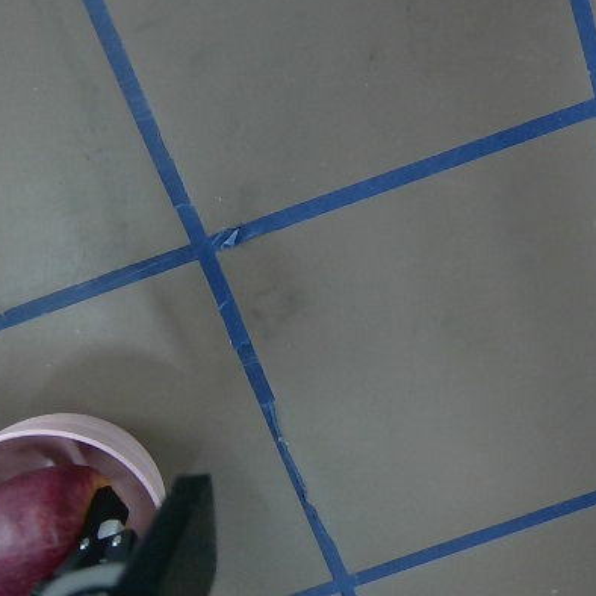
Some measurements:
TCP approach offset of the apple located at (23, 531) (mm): 157
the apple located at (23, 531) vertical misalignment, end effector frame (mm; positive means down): 98
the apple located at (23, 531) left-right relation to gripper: left
